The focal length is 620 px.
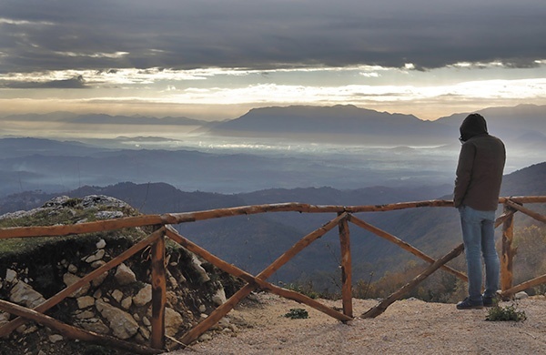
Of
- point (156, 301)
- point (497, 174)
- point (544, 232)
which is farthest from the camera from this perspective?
point (544, 232)

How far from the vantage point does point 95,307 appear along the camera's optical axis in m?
7.55

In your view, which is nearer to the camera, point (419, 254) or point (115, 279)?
point (115, 279)

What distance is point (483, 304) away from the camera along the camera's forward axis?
8.94 m

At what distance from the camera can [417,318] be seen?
8.76 meters

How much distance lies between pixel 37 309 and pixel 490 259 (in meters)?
5.87

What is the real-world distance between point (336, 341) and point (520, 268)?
1811cm

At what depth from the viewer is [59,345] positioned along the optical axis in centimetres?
706

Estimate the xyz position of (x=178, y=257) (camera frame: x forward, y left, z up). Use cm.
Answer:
(889, 135, -114)

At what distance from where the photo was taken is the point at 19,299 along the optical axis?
7.37m

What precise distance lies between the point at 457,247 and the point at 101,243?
17.4 ft

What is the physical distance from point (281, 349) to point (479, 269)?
3027mm

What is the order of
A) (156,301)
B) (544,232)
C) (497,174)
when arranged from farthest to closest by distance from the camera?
1. (544,232)
2. (497,174)
3. (156,301)

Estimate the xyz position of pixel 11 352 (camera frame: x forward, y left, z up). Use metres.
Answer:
(6.93, 2.92, -1.95)

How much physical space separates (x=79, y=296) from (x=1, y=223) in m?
2.52

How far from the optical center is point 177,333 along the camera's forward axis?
7.87 meters

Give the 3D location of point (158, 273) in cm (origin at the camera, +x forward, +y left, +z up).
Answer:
(713, 131, -110)

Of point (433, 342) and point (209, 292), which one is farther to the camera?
point (209, 292)

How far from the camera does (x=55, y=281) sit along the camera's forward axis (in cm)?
769

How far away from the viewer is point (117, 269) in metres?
7.82

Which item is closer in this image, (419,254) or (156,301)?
(156,301)

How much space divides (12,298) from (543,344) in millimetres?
6248

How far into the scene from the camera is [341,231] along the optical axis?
861cm
